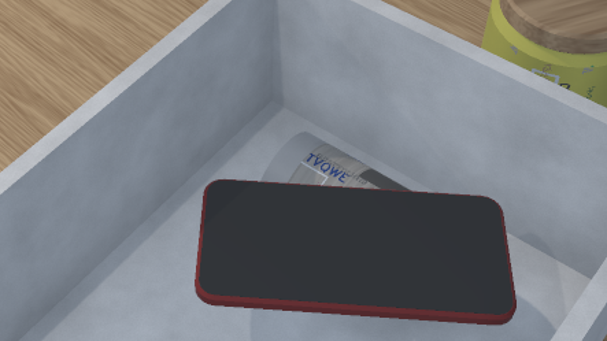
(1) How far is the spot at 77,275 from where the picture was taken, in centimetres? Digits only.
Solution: 58.3
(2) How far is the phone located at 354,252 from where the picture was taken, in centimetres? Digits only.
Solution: 52.8
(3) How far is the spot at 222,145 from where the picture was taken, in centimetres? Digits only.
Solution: 65.8
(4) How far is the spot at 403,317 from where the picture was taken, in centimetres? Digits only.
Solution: 51.2
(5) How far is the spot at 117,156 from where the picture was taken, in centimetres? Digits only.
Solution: 55.4
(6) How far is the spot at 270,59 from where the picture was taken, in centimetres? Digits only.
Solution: 65.5
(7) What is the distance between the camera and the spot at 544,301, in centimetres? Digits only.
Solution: 59.7
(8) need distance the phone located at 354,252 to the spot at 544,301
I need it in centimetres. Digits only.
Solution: 13.3
